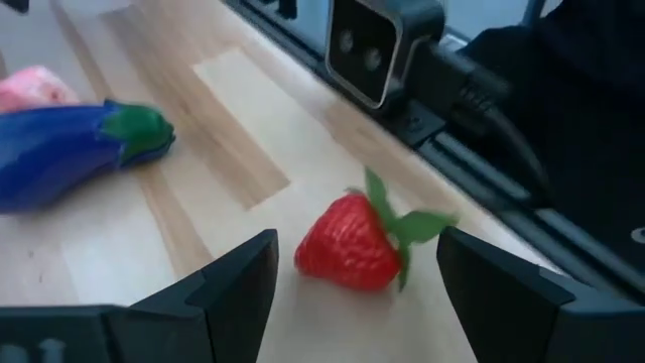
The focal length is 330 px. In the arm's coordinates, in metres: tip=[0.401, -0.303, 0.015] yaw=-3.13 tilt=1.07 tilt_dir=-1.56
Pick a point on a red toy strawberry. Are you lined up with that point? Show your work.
Red toy strawberry: pixel (353, 252)
Spot straight below the gripper: (356, 241)
Gap right in the picture ≈ -0.001 m
Gap up in the picture ≈ -0.007 m
Picture right, in the arm's axes = (cos(yaw), sin(yaw)) = (cos(-3.13), sin(-3.13)) = (-1.000, -0.012)
Picture up, in the arm's axes = (-sin(yaw), cos(yaw)) = (0.012, -1.000)
Move = gap right × picture right + gap up × picture up = -0.001 × (-1.000, -0.012) + (-0.007) × (0.012, -1.000) = (0.001, 0.007) m
Goal = tip + move = (0.401, -0.303) + (0.001, 0.007) = (0.402, -0.296) m
Distance to move = √(0.001² + 0.007²) = 0.007 m
Lined up (within 0.02 m)? 0.007 < 0.02, so yes
